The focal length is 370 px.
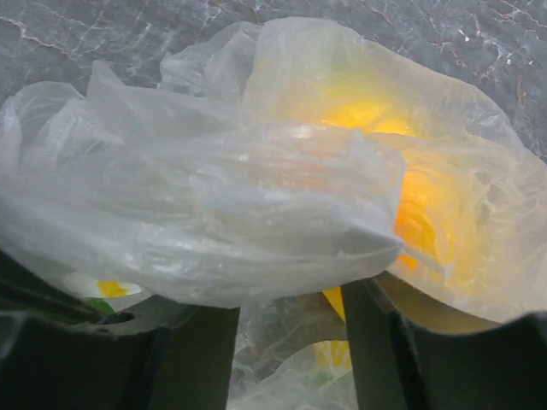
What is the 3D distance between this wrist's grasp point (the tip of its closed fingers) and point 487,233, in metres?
0.112

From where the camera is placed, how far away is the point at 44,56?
0.205 meters

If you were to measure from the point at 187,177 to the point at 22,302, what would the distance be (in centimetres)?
6.7

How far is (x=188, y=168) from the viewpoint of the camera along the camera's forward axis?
0.092 m

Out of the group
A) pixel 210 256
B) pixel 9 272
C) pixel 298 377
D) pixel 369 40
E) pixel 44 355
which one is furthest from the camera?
pixel 369 40

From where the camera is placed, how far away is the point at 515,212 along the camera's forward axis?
0.645ft

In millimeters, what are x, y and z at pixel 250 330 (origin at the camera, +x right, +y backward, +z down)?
(-12, -195, 66)

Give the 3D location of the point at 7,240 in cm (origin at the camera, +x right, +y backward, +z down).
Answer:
(-7.0, -10.1, 0.9)

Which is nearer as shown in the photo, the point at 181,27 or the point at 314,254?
the point at 314,254

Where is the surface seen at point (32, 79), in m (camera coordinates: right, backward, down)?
(-0.128, -0.203, -0.067)

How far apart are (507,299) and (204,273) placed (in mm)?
182

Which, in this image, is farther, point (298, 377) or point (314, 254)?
point (298, 377)

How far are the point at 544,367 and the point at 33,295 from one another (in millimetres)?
130

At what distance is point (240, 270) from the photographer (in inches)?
3.44

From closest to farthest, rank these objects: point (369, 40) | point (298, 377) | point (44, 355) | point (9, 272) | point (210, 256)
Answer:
point (44, 355)
point (210, 256)
point (9, 272)
point (298, 377)
point (369, 40)

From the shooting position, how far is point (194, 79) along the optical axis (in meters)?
0.207

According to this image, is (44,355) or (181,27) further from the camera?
(181,27)

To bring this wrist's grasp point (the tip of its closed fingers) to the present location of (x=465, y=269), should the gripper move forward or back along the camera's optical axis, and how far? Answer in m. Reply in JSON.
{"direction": "forward", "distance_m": 0.030}

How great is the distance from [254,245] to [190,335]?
2.5cm

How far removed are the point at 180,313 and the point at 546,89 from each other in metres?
0.267

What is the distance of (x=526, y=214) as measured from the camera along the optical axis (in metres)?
0.200

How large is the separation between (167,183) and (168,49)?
0.494 feet

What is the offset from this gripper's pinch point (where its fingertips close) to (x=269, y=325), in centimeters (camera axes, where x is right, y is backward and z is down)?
(-0.9, -4.7, 4.6)

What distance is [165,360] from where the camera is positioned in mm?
62

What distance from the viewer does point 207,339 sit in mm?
89

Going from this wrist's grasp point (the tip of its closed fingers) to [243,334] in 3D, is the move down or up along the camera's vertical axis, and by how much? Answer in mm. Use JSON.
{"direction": "down", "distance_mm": 50}

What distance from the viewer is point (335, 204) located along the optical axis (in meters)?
0.092
